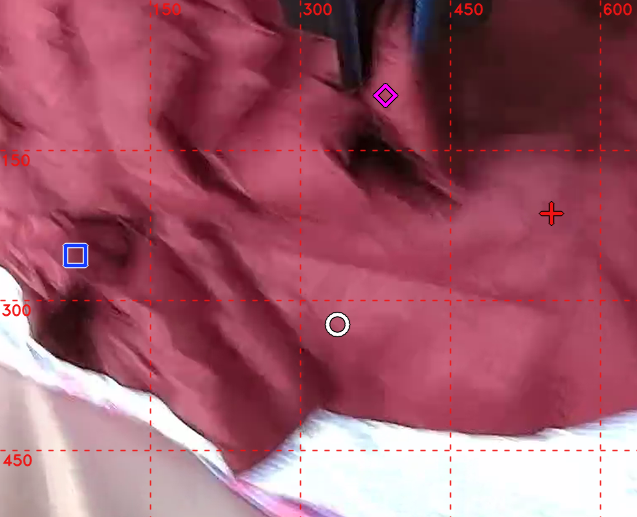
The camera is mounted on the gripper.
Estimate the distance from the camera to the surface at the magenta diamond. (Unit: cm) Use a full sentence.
Along the camera's viewing axis, the surface at the magenta diamond is 11.8 centimeters out.
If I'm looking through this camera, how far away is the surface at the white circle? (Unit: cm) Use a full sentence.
The surface at the white circle is at a depth of 19.8 centimeters.
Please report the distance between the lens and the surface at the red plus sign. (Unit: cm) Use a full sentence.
Along the camera's viewing axis, the surface at the red plus sign is 14.3 centimeters out.
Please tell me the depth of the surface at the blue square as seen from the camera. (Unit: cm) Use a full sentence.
Looking through the camera, the surface at the blue square is about 21.2 centimeters away.
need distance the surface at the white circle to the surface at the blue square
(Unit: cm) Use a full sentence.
The segment joining the surface at the white circle and the surface at the blue square has a length of 11.8 centimeters.
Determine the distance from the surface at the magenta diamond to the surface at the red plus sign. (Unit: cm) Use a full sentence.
The surface at the red plus sign lies at a distance from the surface at the magenta diamond of about 6.4 centimeters.
